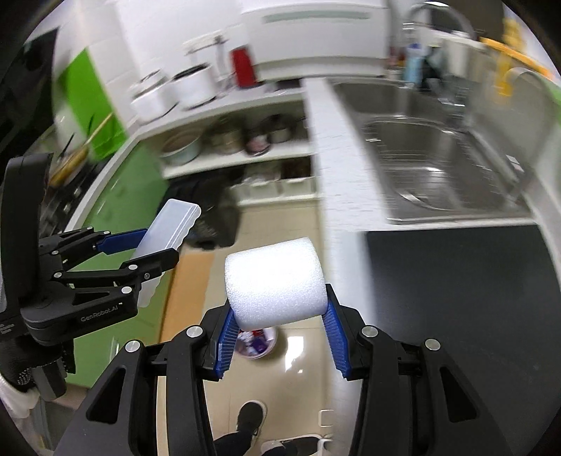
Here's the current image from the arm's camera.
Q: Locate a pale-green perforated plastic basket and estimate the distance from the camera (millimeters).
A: There isn't a pale-green perforated plastic basket in this view.
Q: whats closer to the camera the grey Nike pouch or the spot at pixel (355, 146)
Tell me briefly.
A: I don't see the grey Nike pouch anywhere in the frame.
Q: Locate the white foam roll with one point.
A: (276, 280)
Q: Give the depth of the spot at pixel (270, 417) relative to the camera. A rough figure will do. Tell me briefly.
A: In camera coordinates, the spot at pixel (270, 417) has a depth of 738 mm.
